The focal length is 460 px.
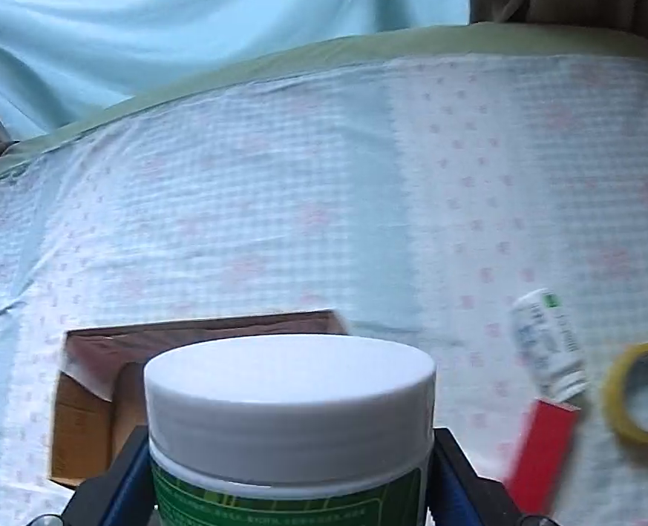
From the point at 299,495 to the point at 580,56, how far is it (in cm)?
72.5

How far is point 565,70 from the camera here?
0.55 m

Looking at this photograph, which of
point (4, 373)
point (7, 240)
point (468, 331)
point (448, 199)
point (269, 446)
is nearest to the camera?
point (269, 446)

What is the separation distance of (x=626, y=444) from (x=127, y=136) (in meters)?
0.85

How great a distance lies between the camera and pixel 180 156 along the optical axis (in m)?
0.67

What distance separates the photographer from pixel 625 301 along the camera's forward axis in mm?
404

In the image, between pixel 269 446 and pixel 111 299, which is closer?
pixel 269 446

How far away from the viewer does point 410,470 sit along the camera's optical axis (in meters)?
0.08

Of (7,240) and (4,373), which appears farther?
(7,240)

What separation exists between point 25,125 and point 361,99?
1.04 meters

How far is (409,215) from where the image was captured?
517 mm

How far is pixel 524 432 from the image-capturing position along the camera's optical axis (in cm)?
35.2

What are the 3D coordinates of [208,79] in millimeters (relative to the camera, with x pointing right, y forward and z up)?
(-195, 739, 328)

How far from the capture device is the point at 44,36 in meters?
0.84

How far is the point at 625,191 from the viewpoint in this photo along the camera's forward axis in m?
0.46

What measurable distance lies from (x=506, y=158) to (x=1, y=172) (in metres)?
1.02

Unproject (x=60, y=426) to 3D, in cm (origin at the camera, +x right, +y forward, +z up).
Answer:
(-28.4, 40.8, -17.1)

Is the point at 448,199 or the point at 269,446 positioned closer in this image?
the point at 269,446

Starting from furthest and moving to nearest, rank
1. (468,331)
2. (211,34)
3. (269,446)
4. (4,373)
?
(211,34) > (4,373) > (468,331) > (269,446)

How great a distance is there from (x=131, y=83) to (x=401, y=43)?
2.296 feet

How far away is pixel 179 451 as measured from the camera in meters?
0.08

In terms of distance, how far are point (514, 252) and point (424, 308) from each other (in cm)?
11.9

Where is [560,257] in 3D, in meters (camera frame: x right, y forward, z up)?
(0.256, 0.447, 0.012)
